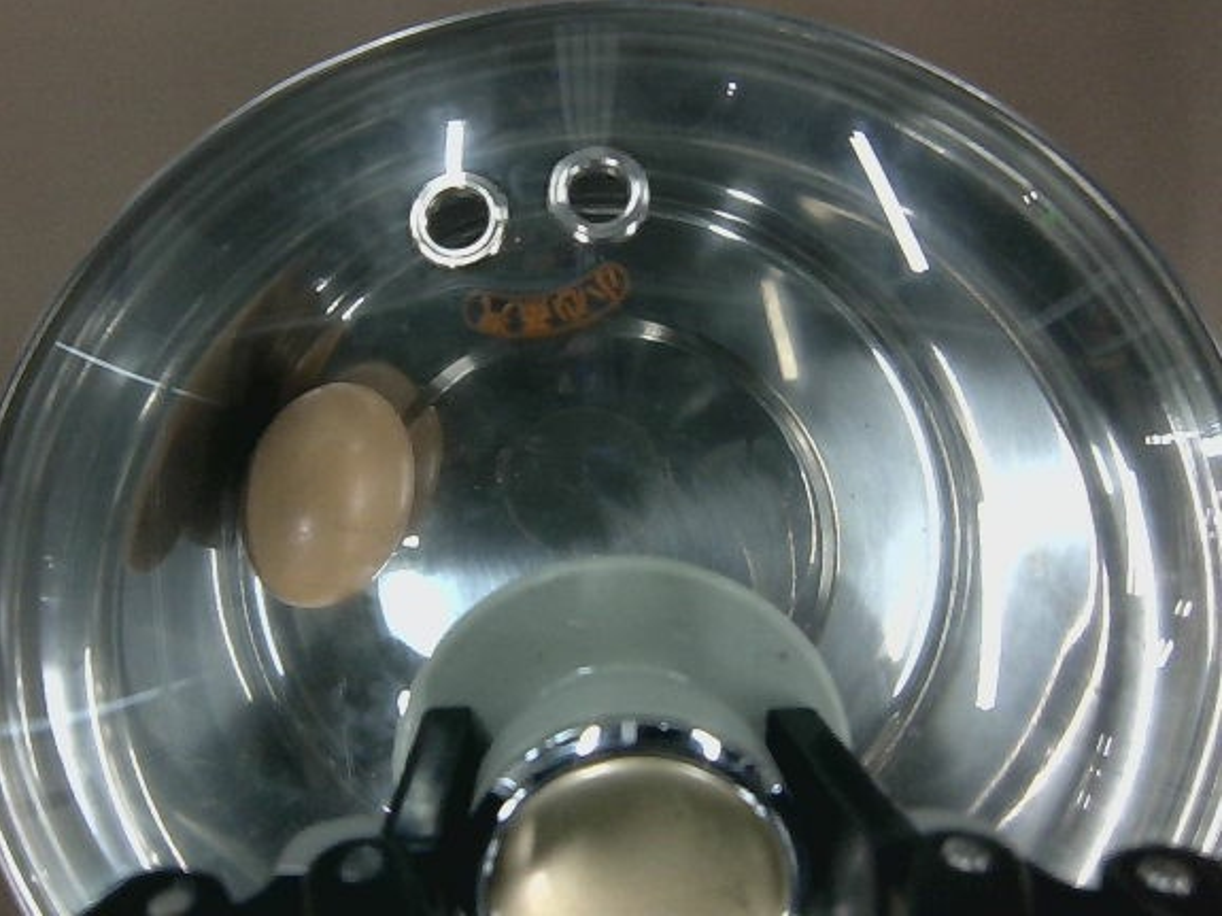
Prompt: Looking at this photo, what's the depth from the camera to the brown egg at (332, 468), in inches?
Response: 9.4 inches

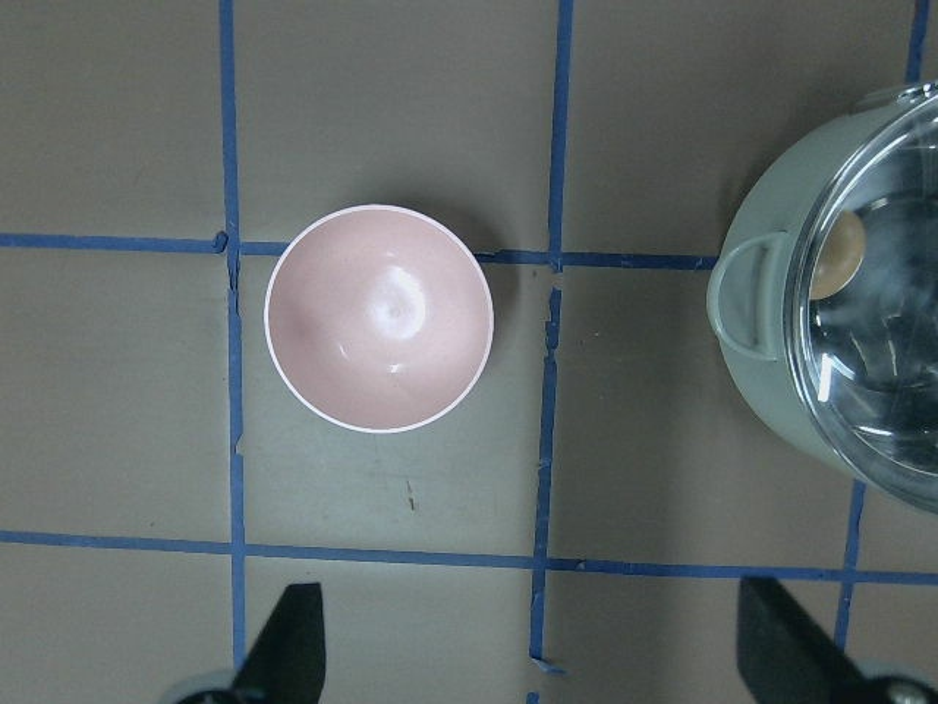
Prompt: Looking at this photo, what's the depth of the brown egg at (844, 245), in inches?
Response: 16.5 inches

